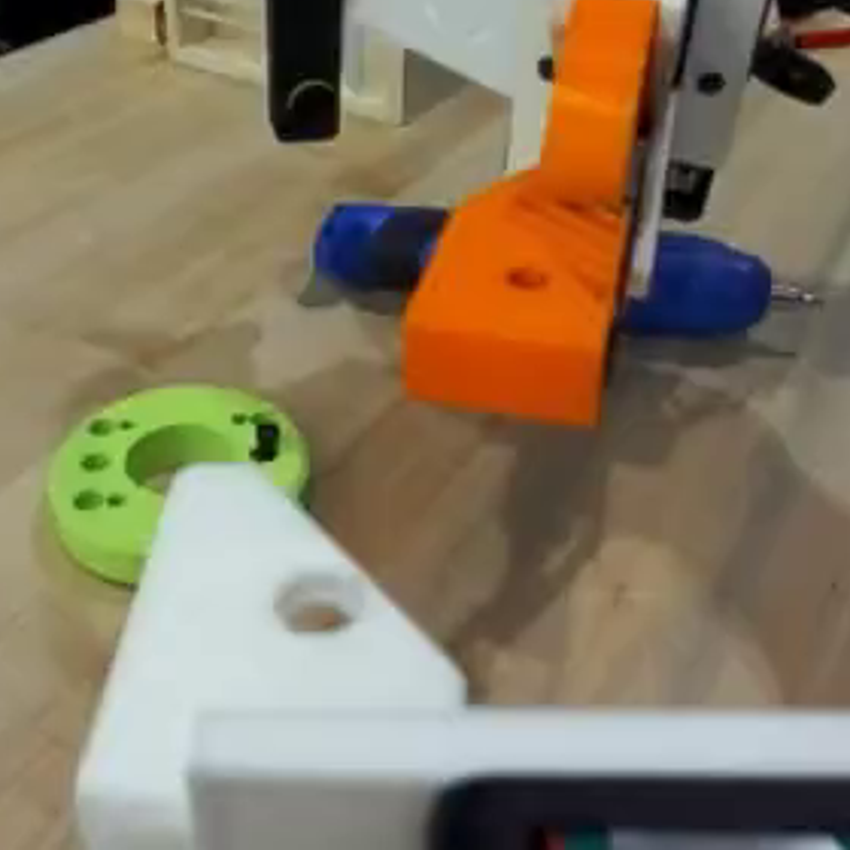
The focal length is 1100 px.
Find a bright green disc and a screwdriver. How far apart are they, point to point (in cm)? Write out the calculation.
Bright green disc: pixel (174, 426), depth ≈ 40.1 cm
Screwdriver: pixel (714, 289), depth ≈ 47.4 cm
Offset in the image plane ≈ 21.9 cm
Depth offset = 47.4 - 40.1 = 7.3 cm
Straight-line distance = √(offset in the image plane² + depth offset²) = √(21.9² + 7.3²) = 23.1 cm
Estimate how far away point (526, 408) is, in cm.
20.3
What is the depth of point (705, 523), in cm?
40.4
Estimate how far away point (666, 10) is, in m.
0.256
